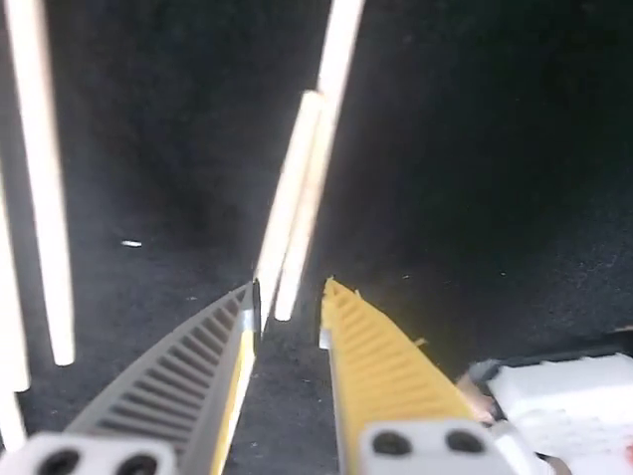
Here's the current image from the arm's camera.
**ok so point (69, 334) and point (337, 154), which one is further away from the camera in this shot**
point (69, 334)

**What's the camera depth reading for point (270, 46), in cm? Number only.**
10.5

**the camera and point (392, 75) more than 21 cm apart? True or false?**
false

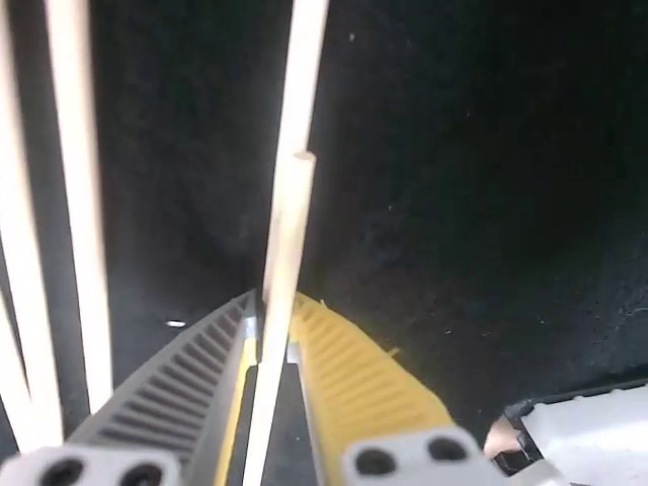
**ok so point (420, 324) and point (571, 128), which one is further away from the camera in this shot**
point (420, 324)

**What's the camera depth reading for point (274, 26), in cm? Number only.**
9.1

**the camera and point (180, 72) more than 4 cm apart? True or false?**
true

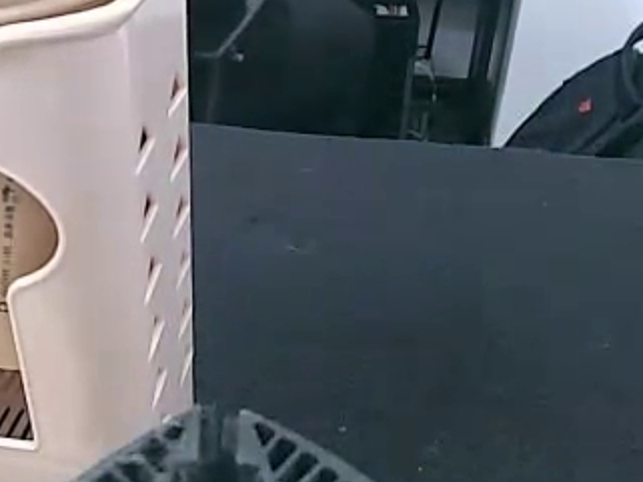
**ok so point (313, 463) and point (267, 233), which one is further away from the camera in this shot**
point (267, 233)

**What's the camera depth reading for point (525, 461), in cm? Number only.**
28.0

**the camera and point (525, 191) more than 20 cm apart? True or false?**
true

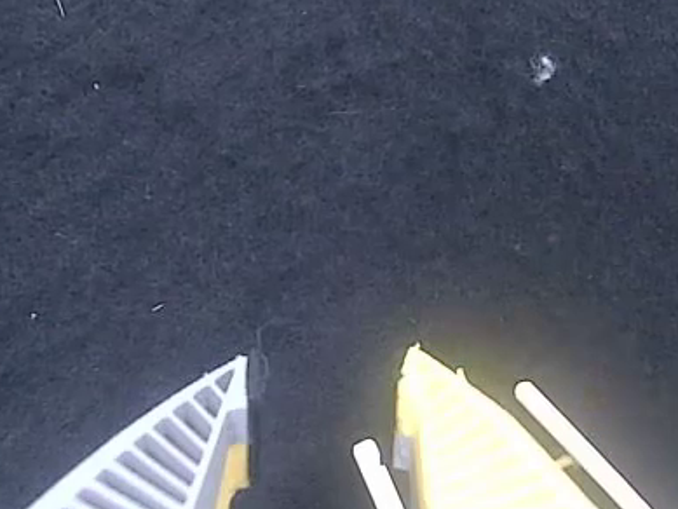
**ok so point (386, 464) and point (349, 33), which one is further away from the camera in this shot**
point (349, 33)

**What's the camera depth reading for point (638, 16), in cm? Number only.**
25.1

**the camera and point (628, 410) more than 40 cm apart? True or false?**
false

